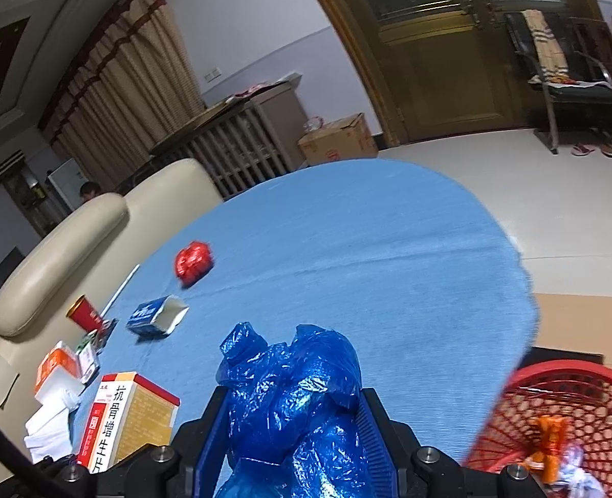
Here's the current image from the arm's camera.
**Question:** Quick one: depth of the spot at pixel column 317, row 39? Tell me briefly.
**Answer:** Maybe 2.09 metres.

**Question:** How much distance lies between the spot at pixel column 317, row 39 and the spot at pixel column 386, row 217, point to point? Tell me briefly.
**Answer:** 2.33 metres

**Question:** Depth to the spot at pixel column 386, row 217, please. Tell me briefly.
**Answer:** Approximately 0.42 metres.

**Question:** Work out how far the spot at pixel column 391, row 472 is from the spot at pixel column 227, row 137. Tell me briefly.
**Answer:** Estimated: 2.34 metres.

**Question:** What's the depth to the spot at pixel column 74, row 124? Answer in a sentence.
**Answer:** It's 3.11 metres away.

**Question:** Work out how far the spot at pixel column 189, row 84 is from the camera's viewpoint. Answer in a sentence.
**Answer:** It's roughly 2.58 metres from the lens.

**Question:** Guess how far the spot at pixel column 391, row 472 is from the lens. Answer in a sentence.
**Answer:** Its depth is about 0.06 metres.

